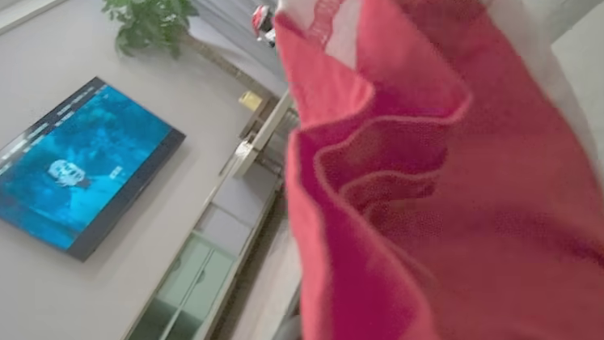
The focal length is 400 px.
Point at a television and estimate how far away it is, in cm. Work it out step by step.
Location: (65, 178)
Endpoints: (26, 129), (125, 210)
Span in pixels = √((125 - 26)² + (210 - 129)²) = 128 px
Real span ≈ 73.2 cm
Distance = focal length · real span / span in pixels = 400 · 73.2 / 128 = 228.8 cm
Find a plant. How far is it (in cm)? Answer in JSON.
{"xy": [147, 0], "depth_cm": 291.3}
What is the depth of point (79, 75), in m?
2.72
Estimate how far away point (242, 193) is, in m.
2.62
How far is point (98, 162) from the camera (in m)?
2.48
